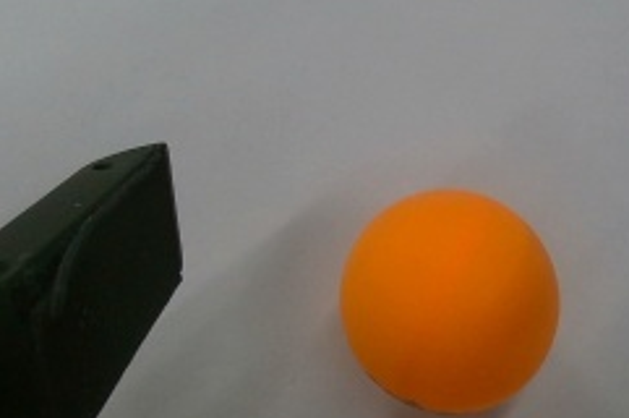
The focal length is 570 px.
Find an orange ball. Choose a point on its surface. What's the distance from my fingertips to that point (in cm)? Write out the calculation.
Where the fingertips would meet: pixel (434, 169), depth ≈ 11.2 cm
Orange ball: pixel (450, 301), depth ≈ 9.0 cm
Ahead = object depth − fingertip depth = 9.0 − 11.2 = -2.2 cm
Right of the fingertips ≈ 0.1 cm
Down from the fingertips ≈ 2.1 cm
Distance = √(ahead² + right² + down²) = √((-2.2)² + 0.1² + 2.1²) = 3.0 cm
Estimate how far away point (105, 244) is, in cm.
7.4
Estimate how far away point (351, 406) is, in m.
0.116
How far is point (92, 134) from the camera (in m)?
0.140
